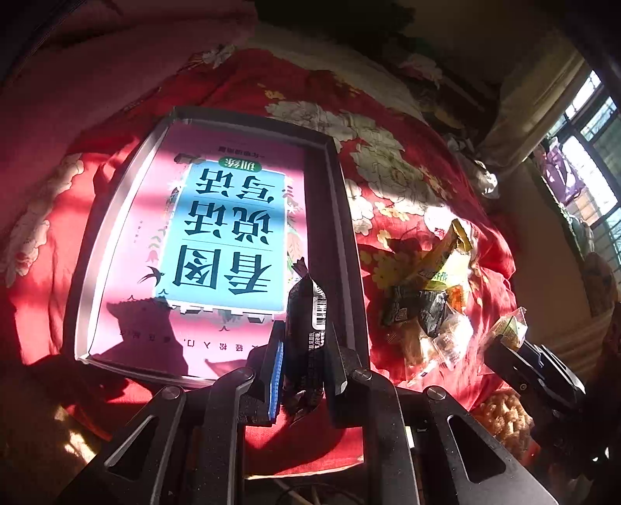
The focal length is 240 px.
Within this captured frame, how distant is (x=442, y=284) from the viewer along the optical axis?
24.1cm

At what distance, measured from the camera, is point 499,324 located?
0.120 metres

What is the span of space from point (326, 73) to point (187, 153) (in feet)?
1.711

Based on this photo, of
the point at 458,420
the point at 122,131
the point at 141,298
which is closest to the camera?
the point at 458,420

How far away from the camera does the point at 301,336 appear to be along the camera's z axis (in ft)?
0.333

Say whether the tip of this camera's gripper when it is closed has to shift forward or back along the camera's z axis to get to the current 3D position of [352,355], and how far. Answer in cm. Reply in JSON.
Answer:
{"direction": "back", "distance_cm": 3.6}

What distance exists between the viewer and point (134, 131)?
0.648 ft

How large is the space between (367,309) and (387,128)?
1.481 ft

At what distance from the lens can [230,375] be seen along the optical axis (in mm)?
78

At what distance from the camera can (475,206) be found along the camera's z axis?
0.462 metres

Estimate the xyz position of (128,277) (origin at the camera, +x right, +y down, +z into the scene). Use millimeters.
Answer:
(-150, 10, 163)

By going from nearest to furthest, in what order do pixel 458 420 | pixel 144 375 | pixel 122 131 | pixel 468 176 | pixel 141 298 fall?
1. pixel 458 420
2. pixel 144 375
3. pixel 141 298
4. pixel 122 131
5. pixel 468 176

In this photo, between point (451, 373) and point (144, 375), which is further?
point (451, 373)

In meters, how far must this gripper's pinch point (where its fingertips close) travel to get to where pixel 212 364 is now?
0.089

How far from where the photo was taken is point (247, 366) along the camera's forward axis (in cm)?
8.7

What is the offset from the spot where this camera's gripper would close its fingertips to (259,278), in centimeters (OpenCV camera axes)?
(-4.0, -2.4, 7.9)

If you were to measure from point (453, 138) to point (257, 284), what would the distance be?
1.699 metres

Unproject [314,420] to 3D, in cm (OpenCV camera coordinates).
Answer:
(0.7, 12.9, 17.1)

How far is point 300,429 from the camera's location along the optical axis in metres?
0.165

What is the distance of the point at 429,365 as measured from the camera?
0.213 meters

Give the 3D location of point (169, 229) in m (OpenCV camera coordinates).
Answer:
(-0.125, -0.034, 0.195)

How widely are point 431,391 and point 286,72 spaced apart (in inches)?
25.29

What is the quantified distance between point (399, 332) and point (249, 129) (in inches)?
12.24

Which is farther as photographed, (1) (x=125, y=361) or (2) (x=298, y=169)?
(2) (x=298, y=169)

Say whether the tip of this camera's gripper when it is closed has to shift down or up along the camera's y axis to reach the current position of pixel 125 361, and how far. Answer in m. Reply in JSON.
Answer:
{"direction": "down", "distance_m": 0.038}

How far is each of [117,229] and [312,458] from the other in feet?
0.887
